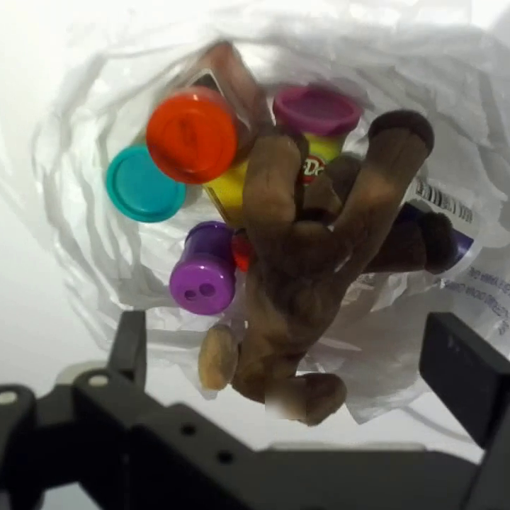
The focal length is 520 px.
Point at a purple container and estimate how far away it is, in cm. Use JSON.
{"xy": [203, 278], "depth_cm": 34.9}
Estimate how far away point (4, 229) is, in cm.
43.3
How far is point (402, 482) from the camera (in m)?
0.088
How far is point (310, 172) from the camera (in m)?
0.291
